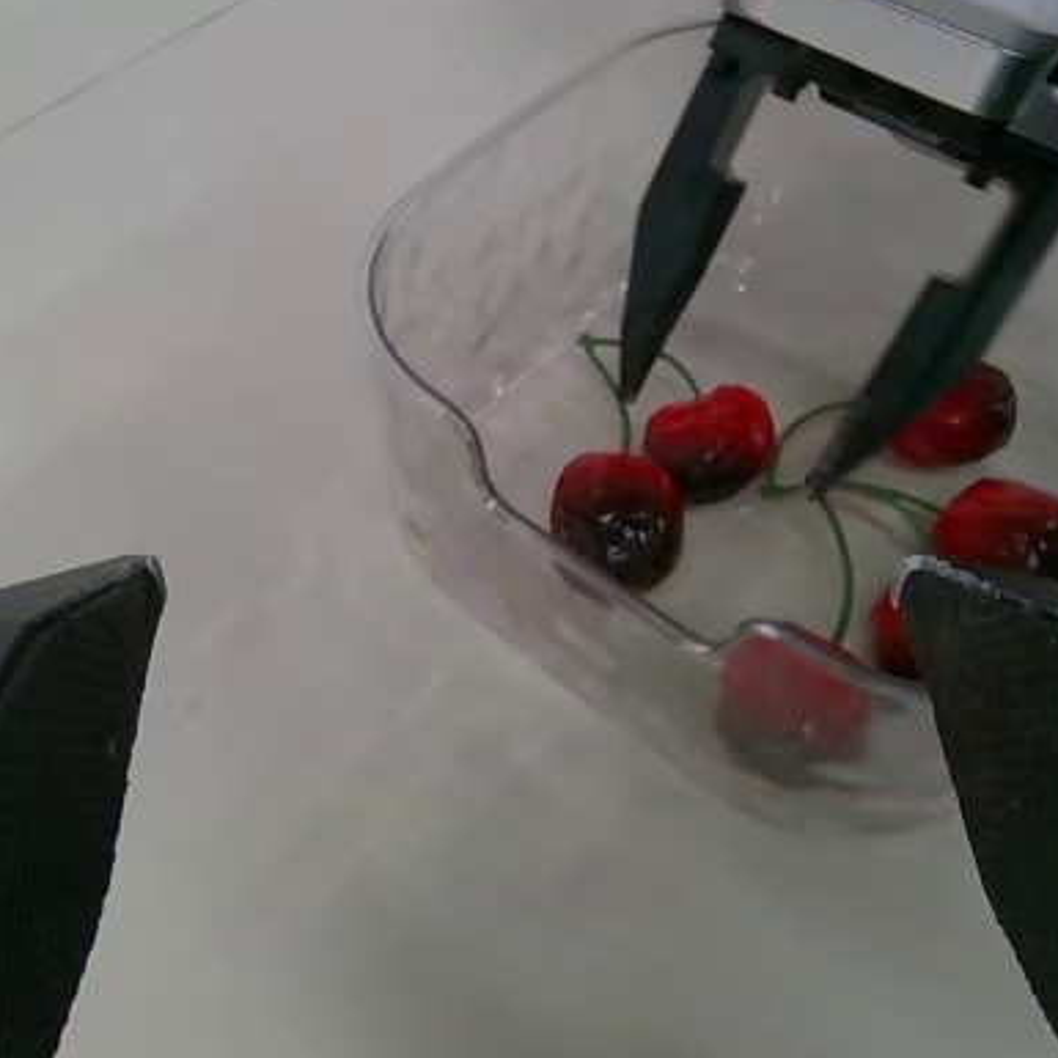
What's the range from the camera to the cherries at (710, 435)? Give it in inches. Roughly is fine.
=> Around 10 in.
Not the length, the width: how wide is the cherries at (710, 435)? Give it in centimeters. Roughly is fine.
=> Around 3 cm.
